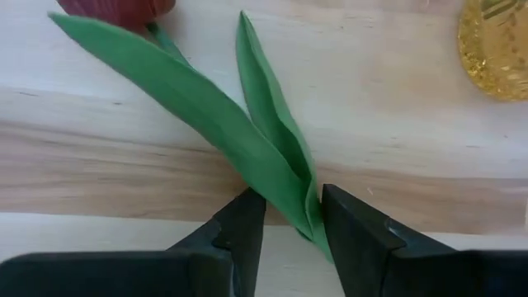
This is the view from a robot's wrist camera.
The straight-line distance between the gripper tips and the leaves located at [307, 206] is 0.3 inches.
